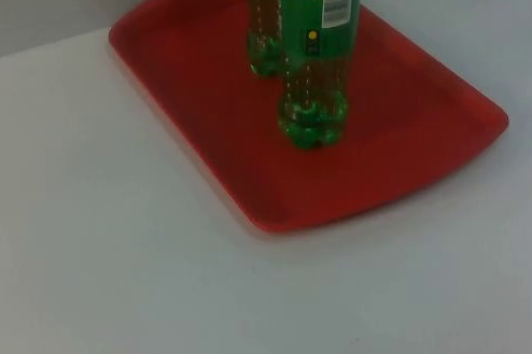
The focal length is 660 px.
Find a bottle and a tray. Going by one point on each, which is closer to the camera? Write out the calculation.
Bottle: at (319, 20), depth ≈ 48.6 cm
Tray: at (420, 123), depth ≈ 60.1 cm
Compare the depths: 48.6 < 60.1
Closer to the camera: bottle
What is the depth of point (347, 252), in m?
0.513
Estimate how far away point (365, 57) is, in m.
0.670
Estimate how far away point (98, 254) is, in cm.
52.2
